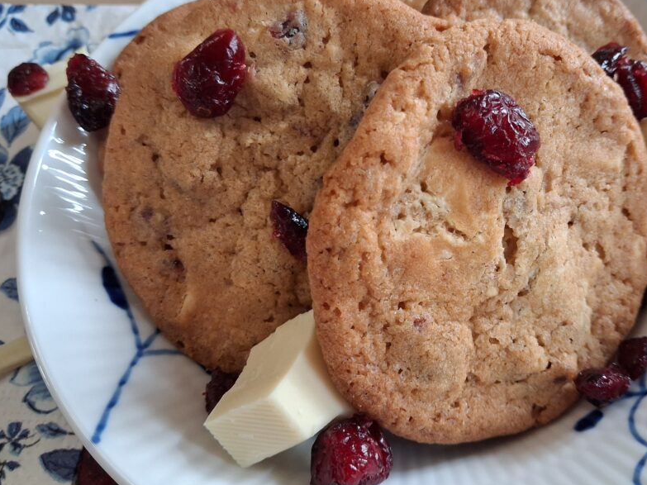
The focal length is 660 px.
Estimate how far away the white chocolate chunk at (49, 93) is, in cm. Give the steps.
Opposite edges: (84, 46), (36, 126)
True size ≈ 2.9 cm
Size in pixels = √((84 − 36)² + (126 − 46)²) = 93 px
Distance from the camera = focal length × true size / size in pixels = 660 × 2.9 / 93 = 20.6 cm
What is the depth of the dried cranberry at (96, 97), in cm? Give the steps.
Opposite edges: (90, 57), (90, 132)
True size ≈ 1.9 cm
Size in pixels = 132 − 57 = 75 px
Distance from the camera = focal length × true size / size in pixels = 660 × 1.9 / 75 = 16.7 cm
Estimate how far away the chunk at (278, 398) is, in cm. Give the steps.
Opposite edges: (207, 431), (321, 355)
True size ≈ 2.9 cm
Size in pixels = √((321 − 207)² + (431 − 355)²) = 137 px
Distance from the camera = focal length × true size / size in pixels = 660 × 2.9 / 137 = 14.0 cm
